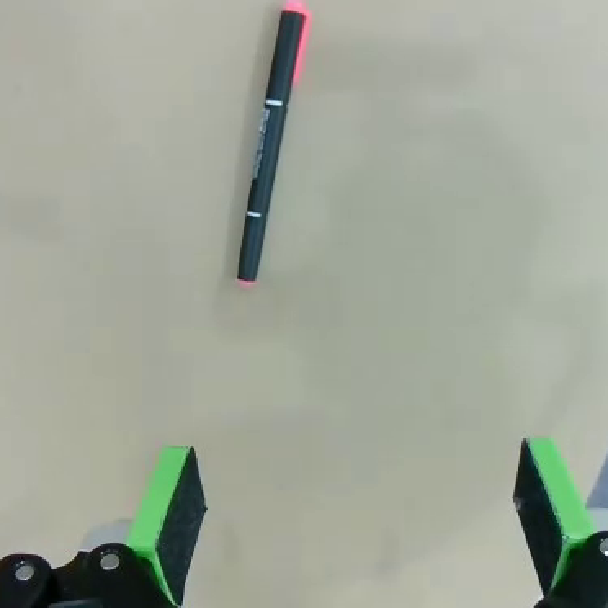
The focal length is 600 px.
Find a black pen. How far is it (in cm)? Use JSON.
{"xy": [295, 20], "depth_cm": 24.6}
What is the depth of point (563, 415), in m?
0.349
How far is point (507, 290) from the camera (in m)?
0.316
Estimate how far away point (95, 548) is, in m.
0.100
